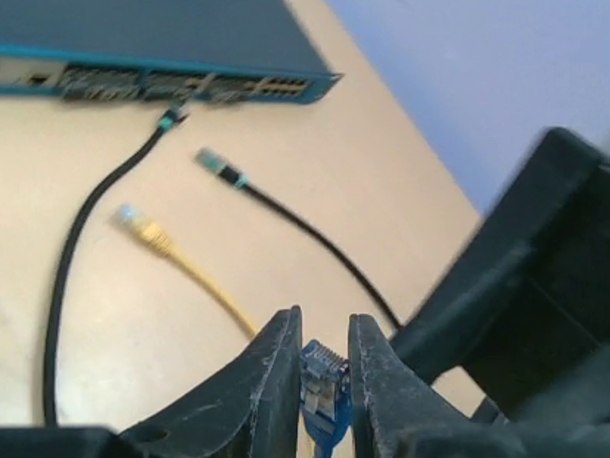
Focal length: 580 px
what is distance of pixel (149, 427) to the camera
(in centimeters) I'd estimate 7.7 centimeters.
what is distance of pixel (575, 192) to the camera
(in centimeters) Maybe 17.7 centimeters.
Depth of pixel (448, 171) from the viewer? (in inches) Close to 30.7 inches.
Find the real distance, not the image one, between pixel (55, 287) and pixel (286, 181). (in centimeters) Around 24.8 centimeters.
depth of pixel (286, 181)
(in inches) I'd say 21.3 inches.
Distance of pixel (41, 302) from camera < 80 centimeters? Yes.
